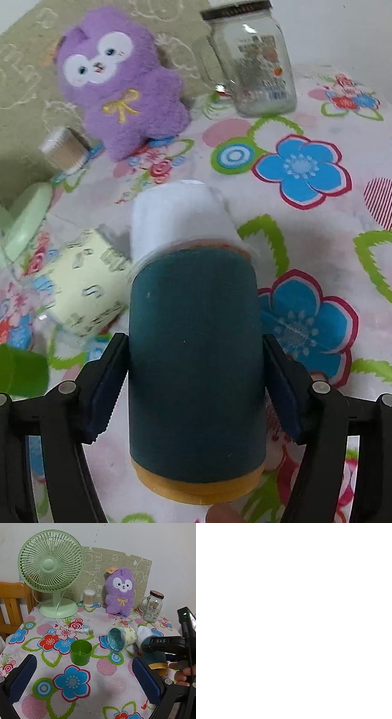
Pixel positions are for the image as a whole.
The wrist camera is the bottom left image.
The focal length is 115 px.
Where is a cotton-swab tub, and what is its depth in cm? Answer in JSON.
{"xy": [89, 597], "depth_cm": 52.9}
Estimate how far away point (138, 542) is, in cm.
40.8
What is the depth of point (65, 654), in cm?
30.1
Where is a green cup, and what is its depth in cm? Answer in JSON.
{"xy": [81, 651], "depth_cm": 29.6}
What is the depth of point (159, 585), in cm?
52.1
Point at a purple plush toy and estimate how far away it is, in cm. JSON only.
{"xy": [120, 591], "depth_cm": 46.0}
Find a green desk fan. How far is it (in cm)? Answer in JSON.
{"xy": [50, 566], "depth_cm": 29.8}
